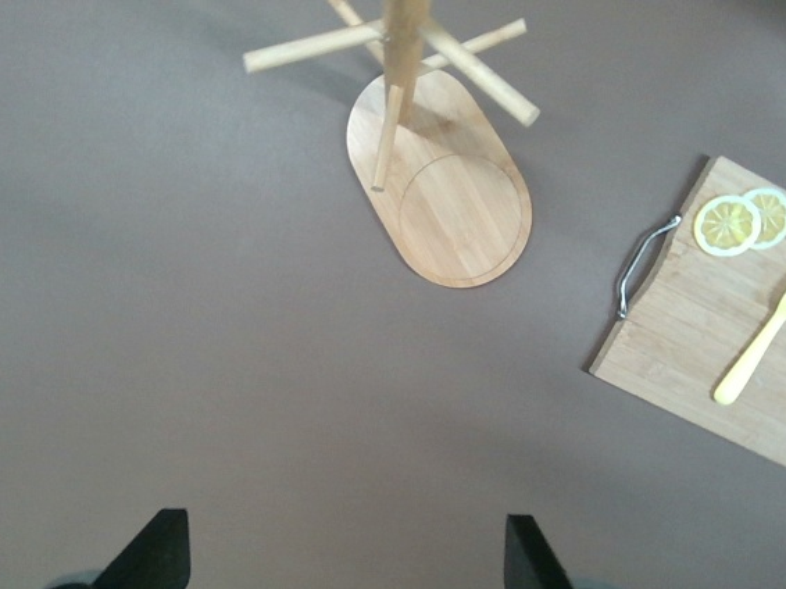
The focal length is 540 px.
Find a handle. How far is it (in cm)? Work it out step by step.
Location: (740, 374)
Edges: (719, 403), (778, 316)
Span in pixels = √((778 − 719)² + (403 − 316)²) = 105 px
Real span ≈ 10.3 cm
Distance from the camera = focal length × real span / span in pixels = 540 × 10.3 / 105 = 53.0 cm
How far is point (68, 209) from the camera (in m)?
0.54
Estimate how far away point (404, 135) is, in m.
0.52
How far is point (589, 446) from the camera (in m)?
0.58
